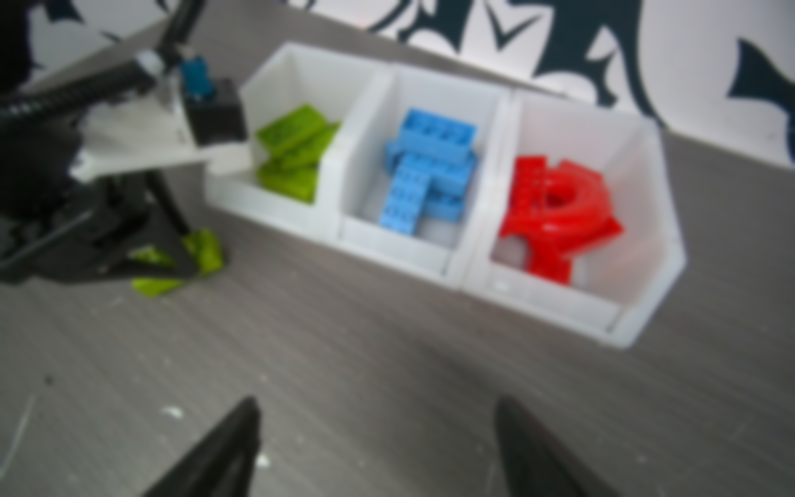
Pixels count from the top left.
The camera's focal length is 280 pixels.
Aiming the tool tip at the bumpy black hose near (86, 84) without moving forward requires 13.4 centimetres left and 9.5 centimetres up.
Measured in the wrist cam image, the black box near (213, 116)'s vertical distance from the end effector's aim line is 8.0 centimetres up.
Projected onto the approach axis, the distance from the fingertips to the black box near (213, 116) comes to 11.6 centimetres.
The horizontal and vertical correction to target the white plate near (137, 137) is 13.4 centimetres left and 7.0 centimetres up.
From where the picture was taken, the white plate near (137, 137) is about 15.6 centimetres away.
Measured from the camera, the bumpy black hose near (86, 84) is 12.9 centimetres away.
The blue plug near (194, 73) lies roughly 18.3 centimetres from the fingertips.
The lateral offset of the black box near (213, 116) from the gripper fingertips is 9.5 centimetres left.
